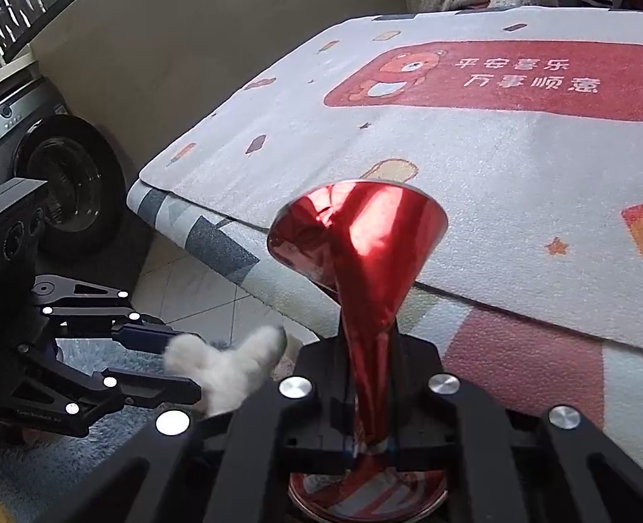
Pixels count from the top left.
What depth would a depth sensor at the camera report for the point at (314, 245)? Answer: 0.102 metres.
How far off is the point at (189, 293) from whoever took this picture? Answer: 1.162 metres.
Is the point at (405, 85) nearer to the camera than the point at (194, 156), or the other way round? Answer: The point at (405, 85).
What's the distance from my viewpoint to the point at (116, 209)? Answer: 1.231 metres.
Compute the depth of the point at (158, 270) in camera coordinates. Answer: 1.336 metres.
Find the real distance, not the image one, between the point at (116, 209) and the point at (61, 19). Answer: 0.731 metres.
